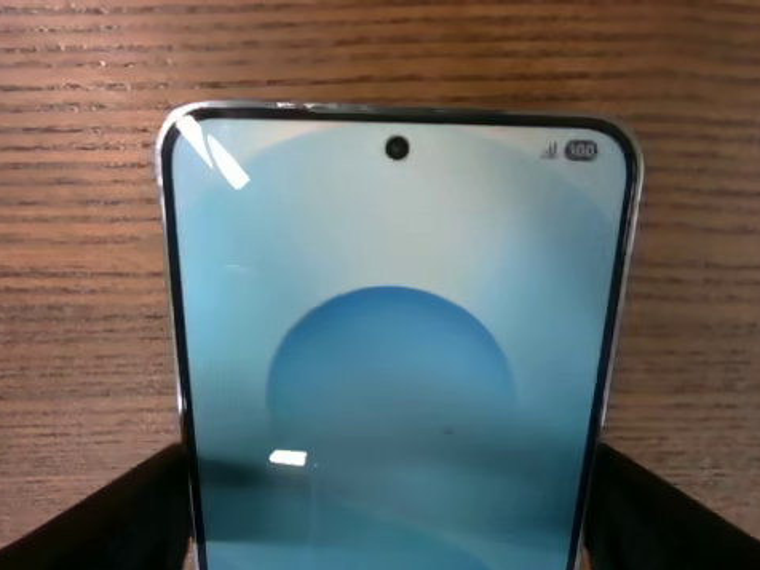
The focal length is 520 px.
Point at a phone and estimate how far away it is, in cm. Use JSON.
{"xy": [398, 238], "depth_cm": 7.7}
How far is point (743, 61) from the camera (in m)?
0.08
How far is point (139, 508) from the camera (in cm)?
7.4
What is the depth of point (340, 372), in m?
0.08
